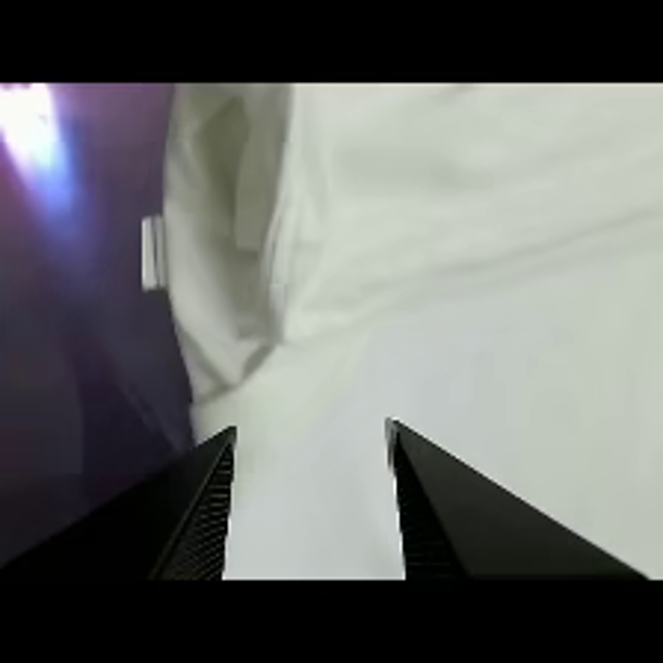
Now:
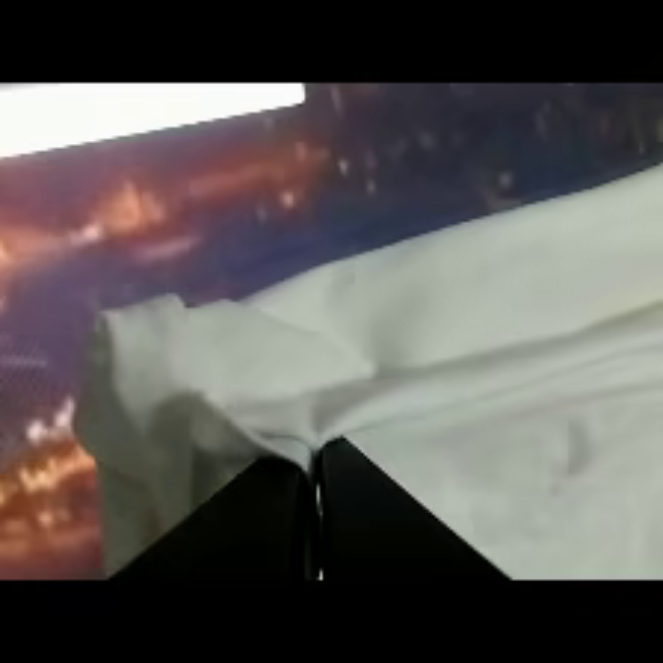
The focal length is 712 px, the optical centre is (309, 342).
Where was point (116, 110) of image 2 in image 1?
out of view
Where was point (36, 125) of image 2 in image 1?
out of view
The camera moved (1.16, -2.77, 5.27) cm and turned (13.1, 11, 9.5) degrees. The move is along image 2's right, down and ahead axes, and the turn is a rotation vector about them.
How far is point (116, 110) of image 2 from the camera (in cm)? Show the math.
Same point in image 1: out of view, so can't triangulate
Depth by eye ≈ 17.5 cm
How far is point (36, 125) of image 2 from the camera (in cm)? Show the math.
Same point in image 1: out of view, so can't triangulate
Depth by eye ≈ 16.6 cm
